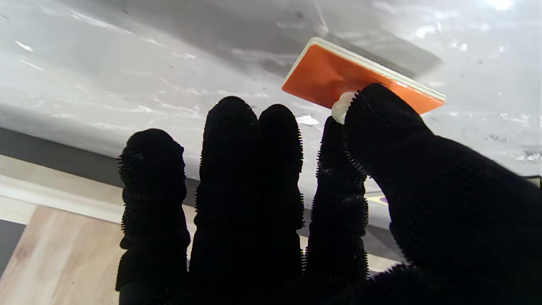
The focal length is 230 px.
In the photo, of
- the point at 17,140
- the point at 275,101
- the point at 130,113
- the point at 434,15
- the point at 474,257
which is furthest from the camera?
the point at 17,140

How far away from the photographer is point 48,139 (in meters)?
0.40

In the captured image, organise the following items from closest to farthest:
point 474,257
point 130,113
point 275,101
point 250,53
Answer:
point 474,257, point 250,53, point 275,101, point 130,113

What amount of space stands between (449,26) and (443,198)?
54 millimetres

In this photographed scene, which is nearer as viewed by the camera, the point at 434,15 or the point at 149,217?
the point at 434,15

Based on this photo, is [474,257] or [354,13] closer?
[474,257]

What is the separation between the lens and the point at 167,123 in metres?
0.20

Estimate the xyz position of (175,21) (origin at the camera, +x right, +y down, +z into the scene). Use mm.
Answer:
(-36, -52, 90)

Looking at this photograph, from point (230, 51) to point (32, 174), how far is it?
50.1 cm

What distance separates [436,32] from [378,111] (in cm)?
3.1

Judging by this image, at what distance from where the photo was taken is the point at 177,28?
0.305 feet

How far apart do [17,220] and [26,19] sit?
0.45 metres

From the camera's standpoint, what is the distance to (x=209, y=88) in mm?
132

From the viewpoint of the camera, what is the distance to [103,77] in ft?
0.48

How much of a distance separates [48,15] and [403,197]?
156 millimetres

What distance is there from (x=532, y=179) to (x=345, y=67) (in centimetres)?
16.7

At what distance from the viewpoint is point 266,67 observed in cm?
10.4

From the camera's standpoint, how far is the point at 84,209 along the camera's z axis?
414 mm

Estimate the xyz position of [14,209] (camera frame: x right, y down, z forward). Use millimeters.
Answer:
(-428, 92, 383)

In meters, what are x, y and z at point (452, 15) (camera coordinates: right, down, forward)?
(0.053, -0.040, 0.065)

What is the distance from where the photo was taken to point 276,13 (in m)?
0.08

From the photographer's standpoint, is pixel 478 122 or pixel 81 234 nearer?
pixel 478 122

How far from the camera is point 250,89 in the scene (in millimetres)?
124
